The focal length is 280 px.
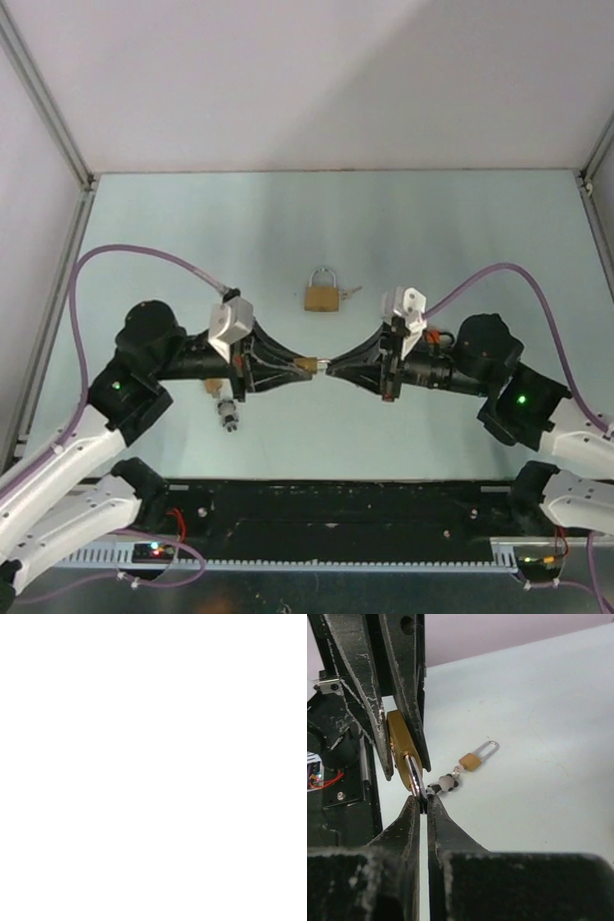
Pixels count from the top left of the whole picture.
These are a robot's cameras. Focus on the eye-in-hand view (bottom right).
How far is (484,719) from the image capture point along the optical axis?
558mm

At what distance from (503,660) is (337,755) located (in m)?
0.453

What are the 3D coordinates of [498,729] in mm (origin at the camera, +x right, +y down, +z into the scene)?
(72, -74, 541)

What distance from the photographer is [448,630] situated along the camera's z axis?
2.269 ft

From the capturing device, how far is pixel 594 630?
0.738m

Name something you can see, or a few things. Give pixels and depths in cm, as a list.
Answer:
- silver shackle (412, 770): 13.2 cm
- small long-shackled padlock (475, 758): 48.6 cm

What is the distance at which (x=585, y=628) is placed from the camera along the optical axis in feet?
2.662

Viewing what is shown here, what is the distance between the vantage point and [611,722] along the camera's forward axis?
0.540 metres

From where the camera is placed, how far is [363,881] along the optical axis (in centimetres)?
3.1

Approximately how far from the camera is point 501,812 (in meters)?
0.432

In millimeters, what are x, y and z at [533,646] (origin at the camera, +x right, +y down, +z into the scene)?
(177, -302, 711)

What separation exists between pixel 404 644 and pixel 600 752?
440mm

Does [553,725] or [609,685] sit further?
[609,685]

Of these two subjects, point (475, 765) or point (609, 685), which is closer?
point (475, 765)

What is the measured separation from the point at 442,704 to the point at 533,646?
0.299 m

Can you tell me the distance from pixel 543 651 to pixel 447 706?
0.959 feet

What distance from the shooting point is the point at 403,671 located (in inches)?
5.74

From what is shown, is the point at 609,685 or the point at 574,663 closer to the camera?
the point at 609,685
